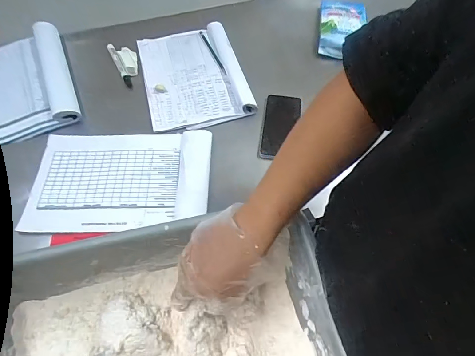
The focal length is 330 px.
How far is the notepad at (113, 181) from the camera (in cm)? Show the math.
Edge pixels: (32, 185), (208, 179)
Physical size: about 33.2 cm
Size in the image = sqrt((208 - 32)^2 + (185 - 179)^2) = 176 px
Depth = focal length * physical size / size in the image = 330 * 33.2 / 176 = 62.3 cm
